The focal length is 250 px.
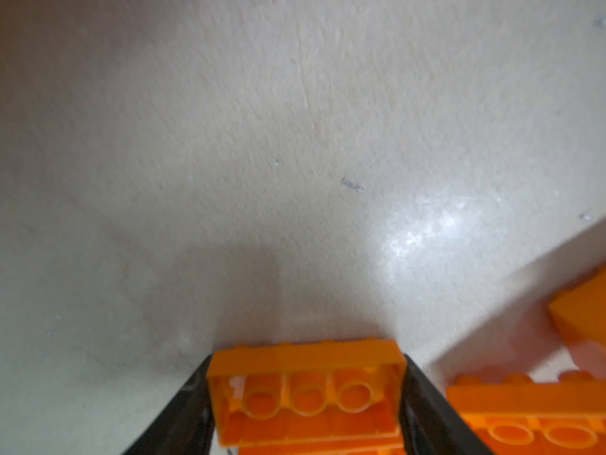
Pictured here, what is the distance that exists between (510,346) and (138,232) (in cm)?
14.1

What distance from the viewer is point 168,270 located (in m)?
0.085

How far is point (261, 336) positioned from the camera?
95 millimetres

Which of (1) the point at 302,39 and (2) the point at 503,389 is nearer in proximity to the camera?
(1) the point at 302,39

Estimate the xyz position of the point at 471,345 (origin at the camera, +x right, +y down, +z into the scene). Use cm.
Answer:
(6.6, 4.3, 10.0)

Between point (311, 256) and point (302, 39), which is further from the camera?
point (311, 256)

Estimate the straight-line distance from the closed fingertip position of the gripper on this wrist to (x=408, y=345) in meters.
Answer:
0.040

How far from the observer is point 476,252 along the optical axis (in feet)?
0.284

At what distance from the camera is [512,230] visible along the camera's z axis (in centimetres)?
8.4

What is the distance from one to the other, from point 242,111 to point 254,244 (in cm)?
3.7

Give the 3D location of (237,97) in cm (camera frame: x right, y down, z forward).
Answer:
(-1.8, -3.3, 6.9)

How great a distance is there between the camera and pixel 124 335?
9.2 centimetres

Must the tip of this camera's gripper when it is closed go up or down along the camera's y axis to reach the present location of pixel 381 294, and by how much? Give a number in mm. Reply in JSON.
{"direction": "up", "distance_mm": 26}

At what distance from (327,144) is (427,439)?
0.274ft

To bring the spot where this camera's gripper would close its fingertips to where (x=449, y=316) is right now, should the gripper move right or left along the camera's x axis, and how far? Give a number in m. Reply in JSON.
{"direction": "right", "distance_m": 0.054}

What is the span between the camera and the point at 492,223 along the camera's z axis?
0.083m

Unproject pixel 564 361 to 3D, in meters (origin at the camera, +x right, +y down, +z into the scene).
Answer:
(0.106, 0.050, 0.104)

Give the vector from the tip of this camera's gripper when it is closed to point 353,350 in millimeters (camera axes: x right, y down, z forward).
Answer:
(17, -8, -6)

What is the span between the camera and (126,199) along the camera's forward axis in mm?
77

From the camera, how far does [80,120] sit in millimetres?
69

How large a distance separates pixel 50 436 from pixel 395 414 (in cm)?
13.6

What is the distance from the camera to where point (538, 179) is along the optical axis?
7.9cm

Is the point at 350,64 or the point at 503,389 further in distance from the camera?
the point at 503,389

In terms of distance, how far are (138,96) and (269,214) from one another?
0.150 ft

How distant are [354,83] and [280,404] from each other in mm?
93
